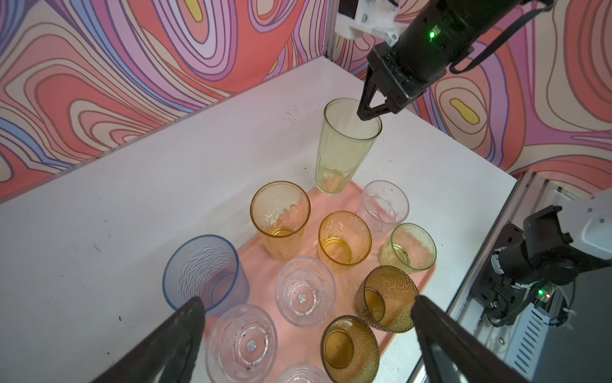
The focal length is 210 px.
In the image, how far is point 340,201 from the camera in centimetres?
46.8

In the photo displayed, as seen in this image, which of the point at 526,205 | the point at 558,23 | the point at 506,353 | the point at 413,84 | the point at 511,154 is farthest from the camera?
the point at 511,154

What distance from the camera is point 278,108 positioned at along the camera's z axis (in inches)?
24.73

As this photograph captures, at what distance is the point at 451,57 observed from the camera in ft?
0.697

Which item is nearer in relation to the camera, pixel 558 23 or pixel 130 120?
pixel 558 23

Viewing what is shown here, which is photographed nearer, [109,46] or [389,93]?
[389,93]

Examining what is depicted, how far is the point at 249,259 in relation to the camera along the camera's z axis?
39.2cm

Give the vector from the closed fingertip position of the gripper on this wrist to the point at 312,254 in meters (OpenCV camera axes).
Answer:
(0.010, 0.067, 0.307)

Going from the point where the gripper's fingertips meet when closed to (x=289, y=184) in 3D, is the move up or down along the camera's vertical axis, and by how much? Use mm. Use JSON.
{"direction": "up", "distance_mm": 54}

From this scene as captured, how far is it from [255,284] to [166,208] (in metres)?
0.238

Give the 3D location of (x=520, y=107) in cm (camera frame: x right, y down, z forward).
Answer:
(50.6, -17.9, 50.8)

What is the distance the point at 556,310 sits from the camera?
0.375m

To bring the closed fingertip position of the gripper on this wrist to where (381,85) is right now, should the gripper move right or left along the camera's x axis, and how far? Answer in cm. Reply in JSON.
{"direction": "right", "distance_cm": 8.4}

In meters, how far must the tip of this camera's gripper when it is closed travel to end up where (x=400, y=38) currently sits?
0.266

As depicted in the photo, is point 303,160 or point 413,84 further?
point 303,160

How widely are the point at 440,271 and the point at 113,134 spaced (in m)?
0.778

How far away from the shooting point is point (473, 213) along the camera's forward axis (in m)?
0.477

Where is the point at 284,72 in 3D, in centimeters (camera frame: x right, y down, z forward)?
(-8.2, -38.5, 76.9)

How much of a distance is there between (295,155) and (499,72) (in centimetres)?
51.5

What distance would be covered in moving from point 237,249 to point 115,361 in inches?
8.36

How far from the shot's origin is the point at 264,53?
0.674m

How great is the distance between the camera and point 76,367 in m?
0.300

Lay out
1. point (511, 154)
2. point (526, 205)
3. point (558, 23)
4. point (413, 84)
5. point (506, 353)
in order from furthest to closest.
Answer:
point (511, 154), point (526, 205), point (558, 23), point (506, 353), point (413, 84)

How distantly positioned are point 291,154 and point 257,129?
12.6cm

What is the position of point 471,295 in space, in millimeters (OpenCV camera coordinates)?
(293, 180, 383)

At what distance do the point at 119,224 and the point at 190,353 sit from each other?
45.6cm

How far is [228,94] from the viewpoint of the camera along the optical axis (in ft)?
2.191
